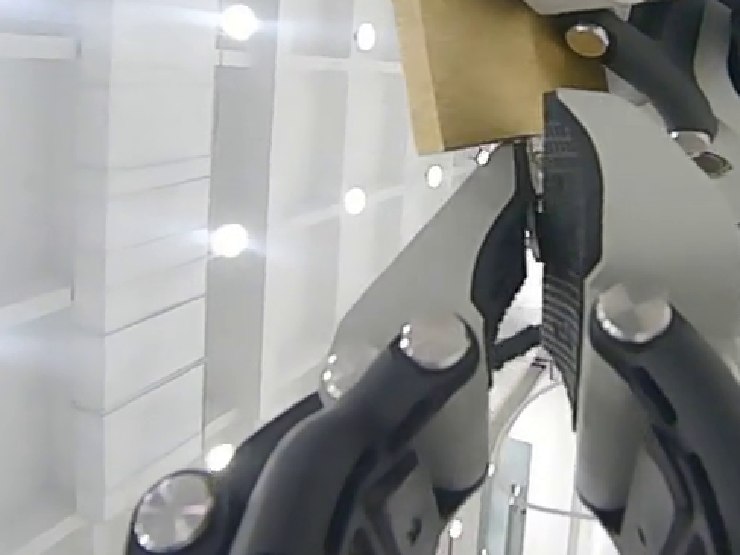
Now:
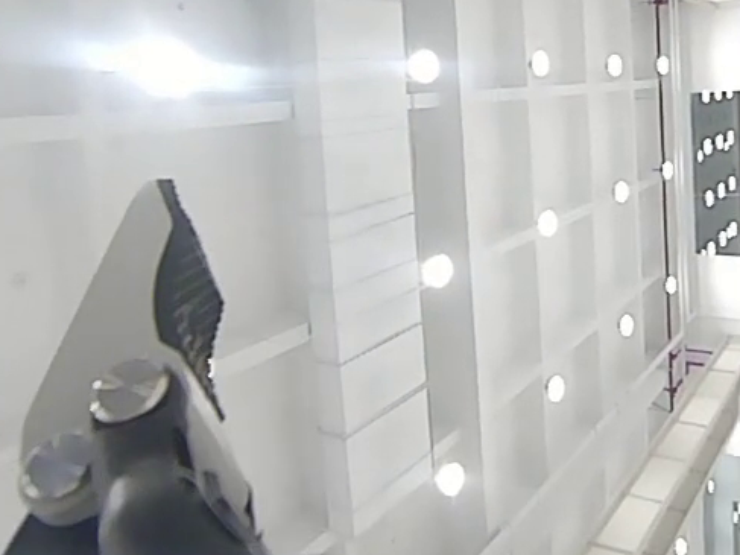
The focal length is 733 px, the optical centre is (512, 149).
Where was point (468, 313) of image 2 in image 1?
[259, 288]
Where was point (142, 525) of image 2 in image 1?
on the gripper
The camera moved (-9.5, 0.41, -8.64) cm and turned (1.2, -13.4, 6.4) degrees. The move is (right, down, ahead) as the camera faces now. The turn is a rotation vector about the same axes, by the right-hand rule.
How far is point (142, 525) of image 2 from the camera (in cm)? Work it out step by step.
In image 1: it moves with the camera, so can't triangulate
Estimated depth ~ 7.7 cm
